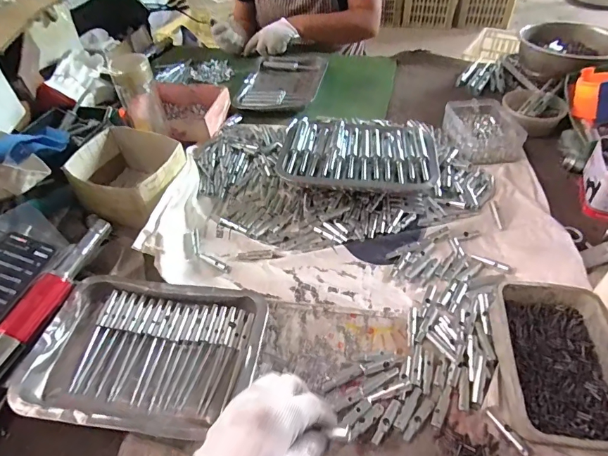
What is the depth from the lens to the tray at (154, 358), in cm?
46.7
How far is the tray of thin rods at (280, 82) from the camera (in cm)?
96.1
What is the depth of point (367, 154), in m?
0.670
